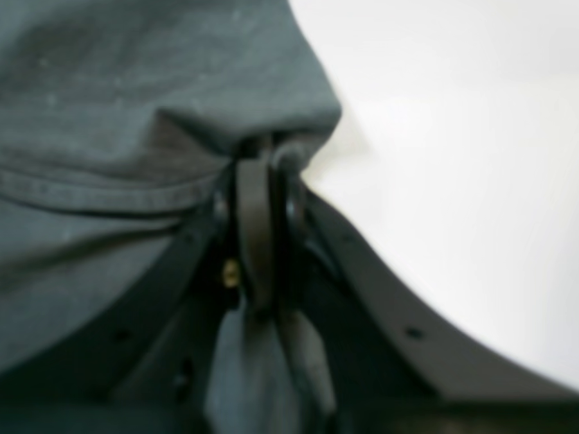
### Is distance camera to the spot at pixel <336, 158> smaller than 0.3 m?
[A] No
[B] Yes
[B]

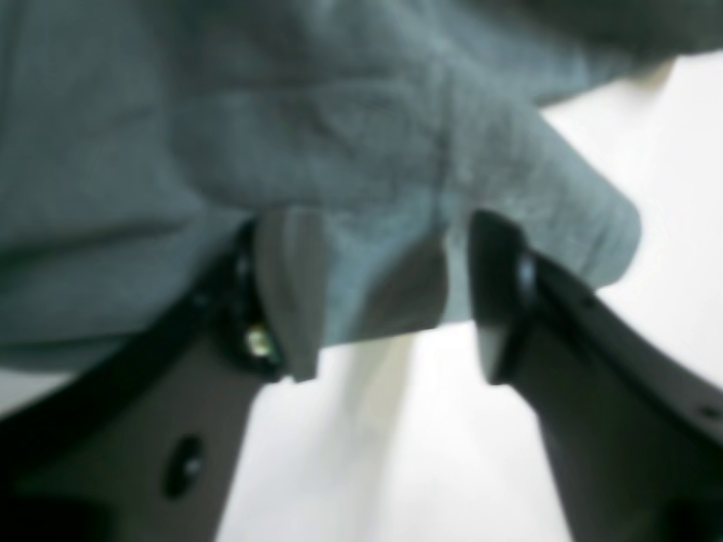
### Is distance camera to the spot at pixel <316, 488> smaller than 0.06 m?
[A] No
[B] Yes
[A]

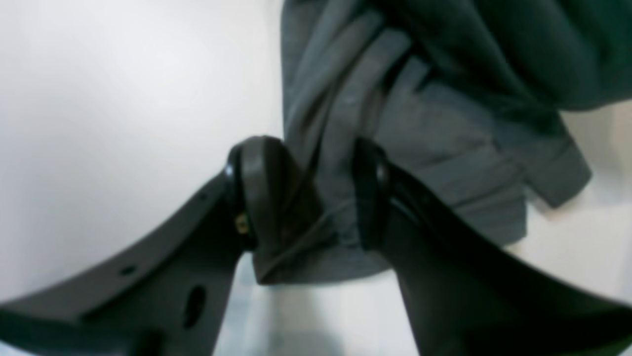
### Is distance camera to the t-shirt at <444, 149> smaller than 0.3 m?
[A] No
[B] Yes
[B]

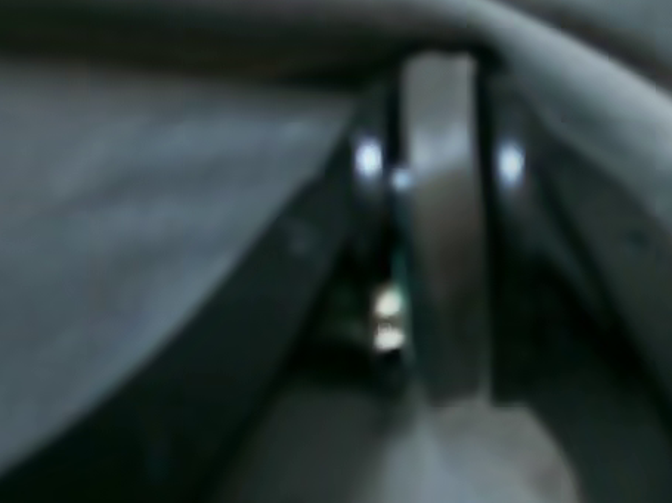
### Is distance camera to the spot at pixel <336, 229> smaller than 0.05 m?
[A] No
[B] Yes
[A]

